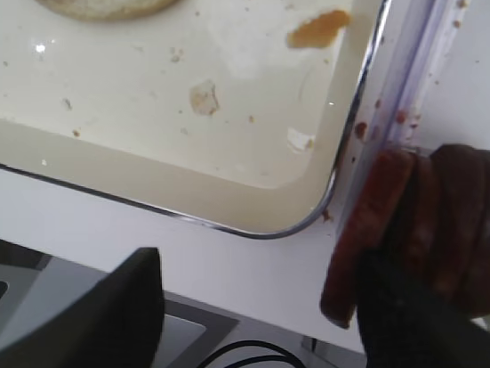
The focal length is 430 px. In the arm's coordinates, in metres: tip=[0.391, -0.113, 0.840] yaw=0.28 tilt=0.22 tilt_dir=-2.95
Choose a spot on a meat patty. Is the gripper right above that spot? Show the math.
Meat patty: at (368, 220)
Where the gripper would land: (294, 188)
Gap right in the picture ≈ 0.028 m
Gap up in the picture ≈ 0.016 m (as if seen from straight overhead; perspective puts the point's pixel below the landing spot)
Picture right, in the arm's axes = (cos(yaw), sin(yaw)) = (cos(0.28), sin(0.28)) = (0.961, 0.276)
Picture up, in the arm's axes = (-sin(yaw), cos(yaw)) = (-0.276, 0.961)
Move = gap right × picture right + gap up × picture up = 0.028 × (0.961, 0.276) + 0.016 × (-0.276, 0.961) = (0.022, 0.023) m
Goal = tip + move = (0.391, -0.113) + (0.022, 0.023) = (0.413, -0.090) m
Length of the move = √(0.022² + 0.023²) = 0.032 m
Lined up (within 0.02 m)? 0.032 ≥ 0.02, so no
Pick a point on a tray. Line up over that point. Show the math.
Tray: at (82, 103)
Where the gripper would land: (294, 188)
Gap right in the picture ≈ -0.094 m
Gap up in the picture ≈ 0.029 m
Picture right, in the arm's axes = (cos(yaw), sin(yaw)) = (cos(0.28), sin(0.28)) = (0.961, 0.276)
Picture up, in the arm's axes = (-sin(yaw), cos(yaw)) = (-0.276, 0.961)
Move = gap right × picture right + gap up × picture up = -0.094 × (0.961, 0.276) + 0.029 × (-0.276, 0.961) = (-0.098, 0.002) m
Goal = tip + move = (0.391, -0.113) + (-0.098, 0.002) = (0.293, -0.111) m
Length of the move = √((-0.098)² + 0.002²) = 0.098 m
Lined up to begin with (within 0.02 m)? 0.098 ≥ 0.02, so no
